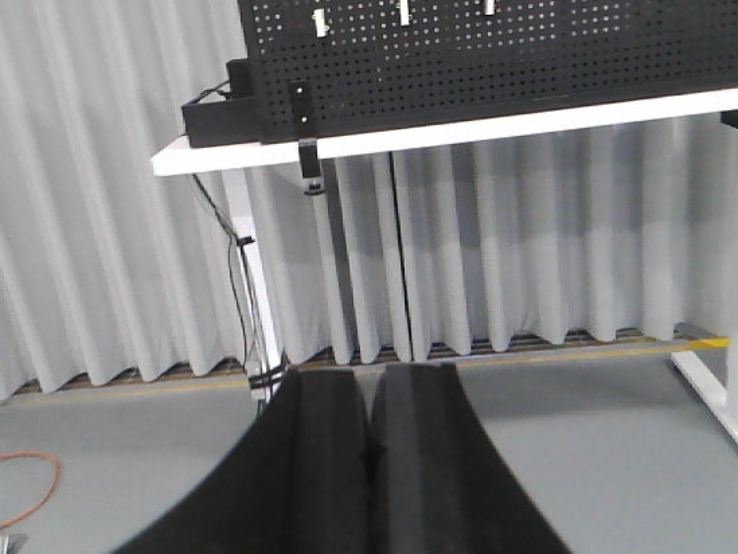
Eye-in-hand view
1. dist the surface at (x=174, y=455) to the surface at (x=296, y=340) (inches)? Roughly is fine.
19 in
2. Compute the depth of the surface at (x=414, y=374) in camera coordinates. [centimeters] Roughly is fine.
11 cm
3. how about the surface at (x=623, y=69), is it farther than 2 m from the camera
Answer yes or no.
no
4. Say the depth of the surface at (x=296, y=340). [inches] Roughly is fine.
79 in
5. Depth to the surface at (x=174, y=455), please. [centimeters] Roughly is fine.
172 cm
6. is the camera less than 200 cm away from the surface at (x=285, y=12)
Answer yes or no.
yes
